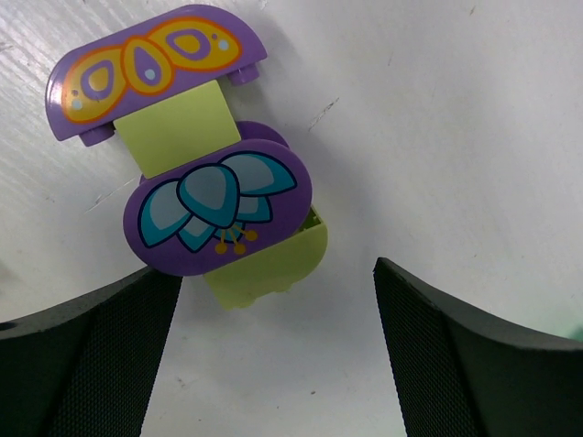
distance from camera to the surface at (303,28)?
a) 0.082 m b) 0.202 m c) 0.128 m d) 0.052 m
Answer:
c
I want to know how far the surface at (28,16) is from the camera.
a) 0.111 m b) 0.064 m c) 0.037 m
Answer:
a
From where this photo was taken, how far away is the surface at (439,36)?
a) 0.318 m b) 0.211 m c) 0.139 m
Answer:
c
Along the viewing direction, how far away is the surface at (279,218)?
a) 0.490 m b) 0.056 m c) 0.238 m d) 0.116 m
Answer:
d
